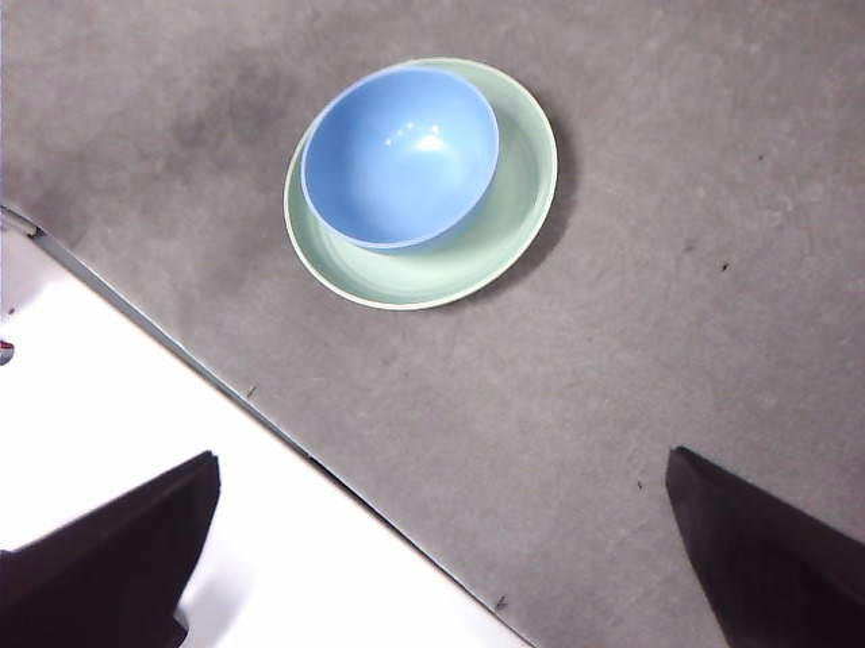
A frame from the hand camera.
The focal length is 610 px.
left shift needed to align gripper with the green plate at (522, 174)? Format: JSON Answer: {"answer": false}
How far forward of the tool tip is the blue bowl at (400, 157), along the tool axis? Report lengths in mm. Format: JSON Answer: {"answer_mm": 359}
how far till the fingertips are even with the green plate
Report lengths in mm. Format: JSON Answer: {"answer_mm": 336}
